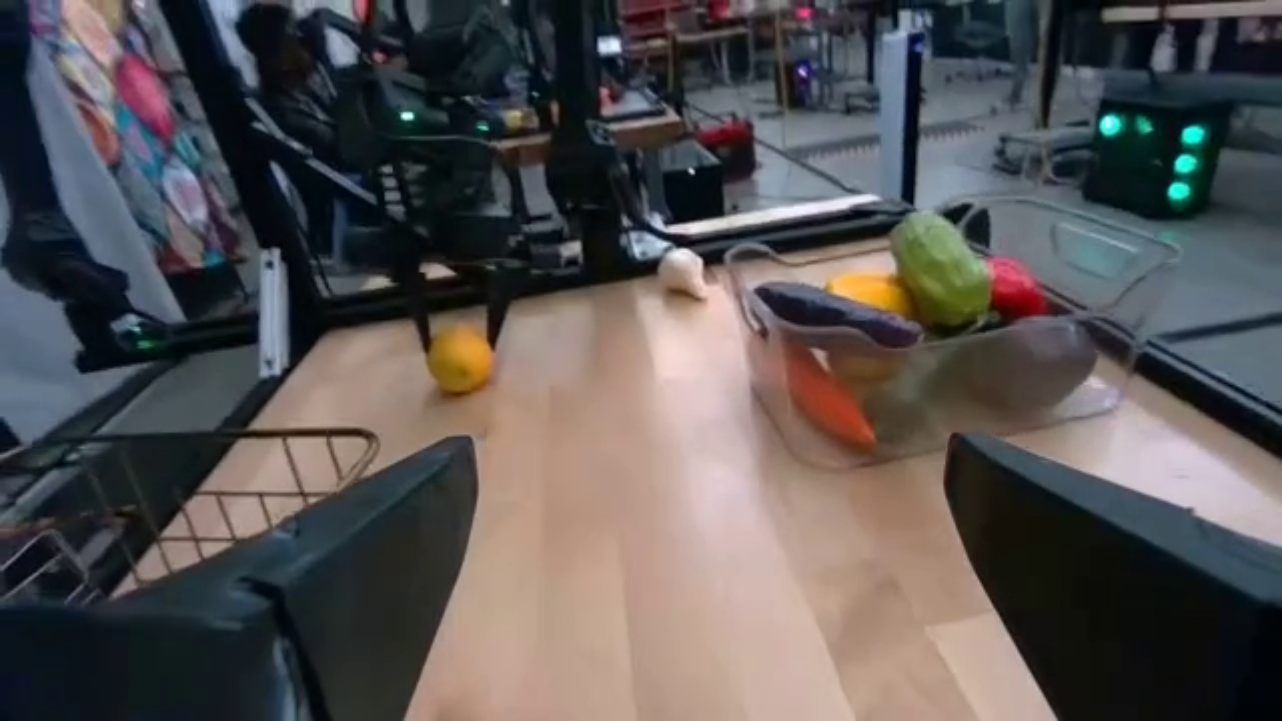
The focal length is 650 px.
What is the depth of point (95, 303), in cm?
74.2
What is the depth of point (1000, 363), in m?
0.392
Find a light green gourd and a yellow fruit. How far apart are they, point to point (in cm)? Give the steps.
Light green gourd: pixel (946, 279), depth ≈ 42.4 cm
Yellow fruit: pixel (461, 357), depth ≈ 57.5 cm
Difference in the image plane ≈ 36.1 cm
Depth difference = 57.5 − 42.4 = 15.1 cm
Total distance = √(difference in the image plane² + depth difference²) = √(36.1² + 15.1²) = 39.1 cm
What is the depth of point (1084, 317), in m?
0.381
